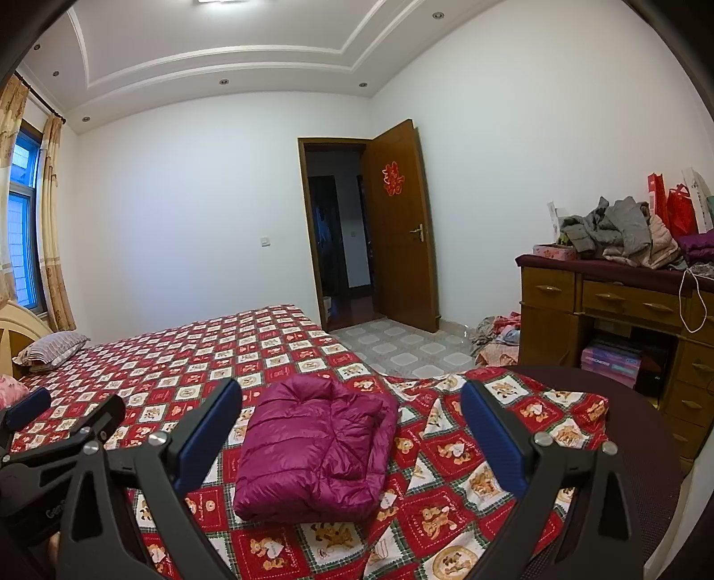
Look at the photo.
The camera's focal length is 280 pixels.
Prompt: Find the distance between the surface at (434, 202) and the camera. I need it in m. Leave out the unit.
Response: 2.1

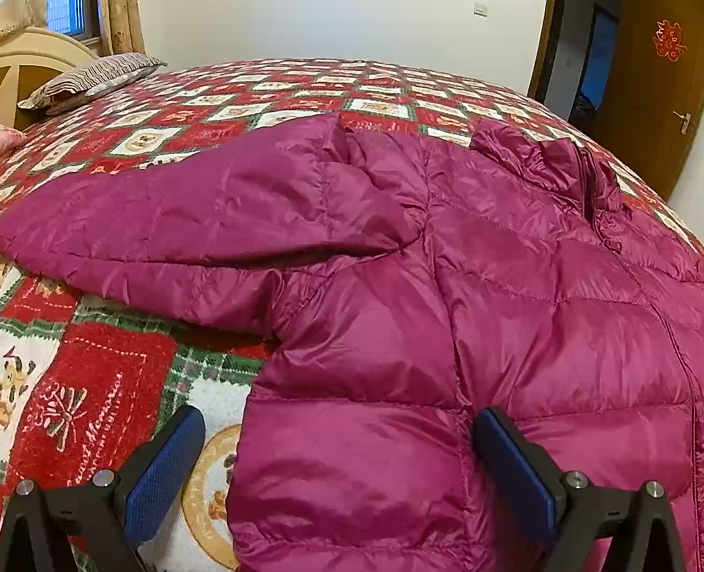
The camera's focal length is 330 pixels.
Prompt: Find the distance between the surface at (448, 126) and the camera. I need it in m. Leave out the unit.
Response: 0.4

